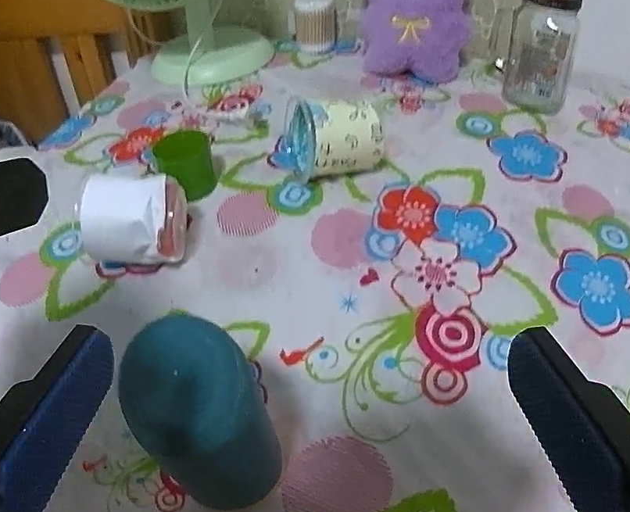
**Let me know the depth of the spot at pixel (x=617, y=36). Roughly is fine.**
52 centimeters

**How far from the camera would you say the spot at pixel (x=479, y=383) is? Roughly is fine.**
28 centimeters

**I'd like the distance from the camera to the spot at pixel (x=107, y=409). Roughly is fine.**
28 centimeters

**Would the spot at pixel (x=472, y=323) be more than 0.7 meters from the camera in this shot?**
no

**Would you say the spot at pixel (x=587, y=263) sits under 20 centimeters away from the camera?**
no

